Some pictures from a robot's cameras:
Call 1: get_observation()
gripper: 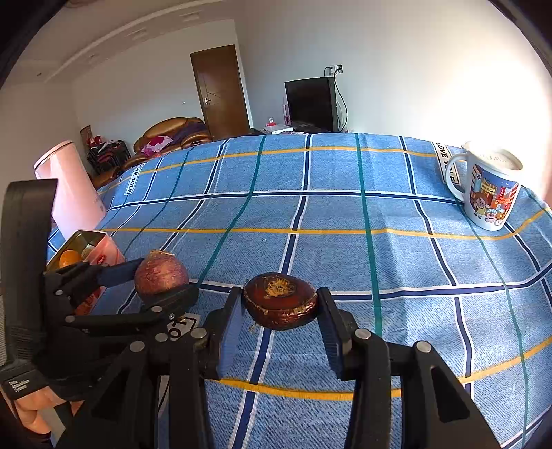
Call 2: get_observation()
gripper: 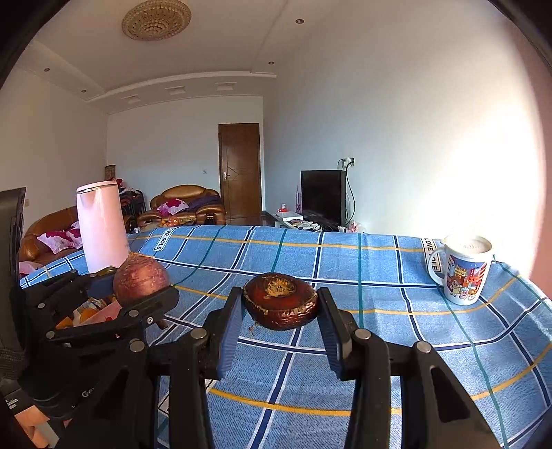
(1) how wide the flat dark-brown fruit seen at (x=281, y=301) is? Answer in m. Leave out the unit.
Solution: 0.037
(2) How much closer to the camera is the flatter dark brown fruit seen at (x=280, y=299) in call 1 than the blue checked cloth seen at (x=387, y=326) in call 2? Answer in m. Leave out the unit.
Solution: 0.121
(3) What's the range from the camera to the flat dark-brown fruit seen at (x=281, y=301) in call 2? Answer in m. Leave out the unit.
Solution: 0.104
